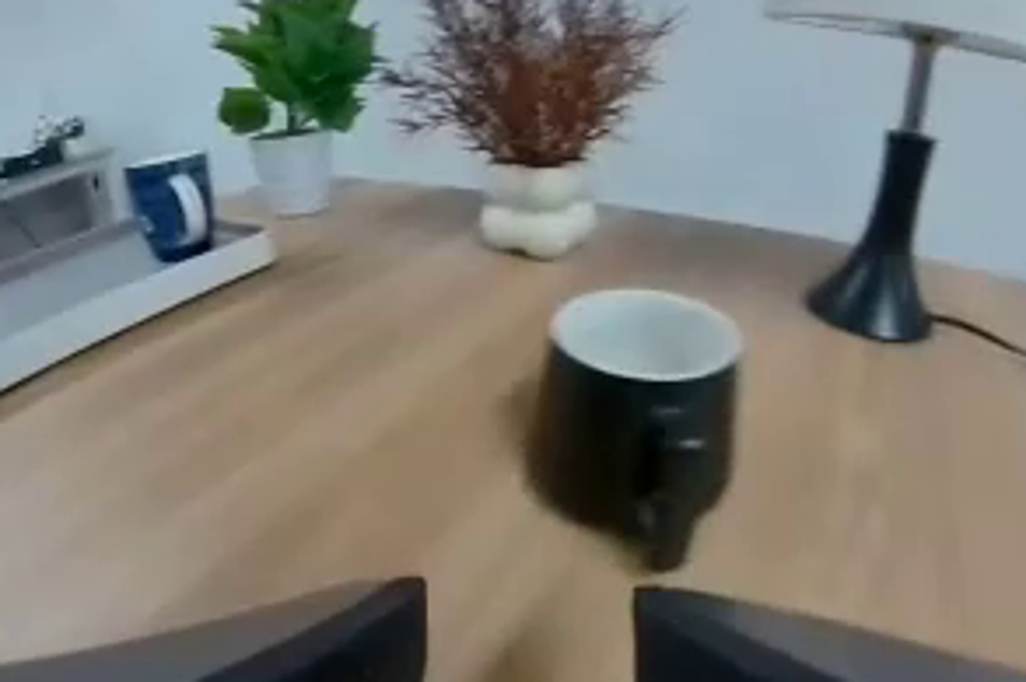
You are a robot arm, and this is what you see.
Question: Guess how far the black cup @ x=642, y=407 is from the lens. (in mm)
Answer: I'd estimate 170 mm.

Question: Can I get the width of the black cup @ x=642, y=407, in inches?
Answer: 2.7 in, roughly.

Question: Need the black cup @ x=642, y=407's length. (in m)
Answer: around 0.098 m

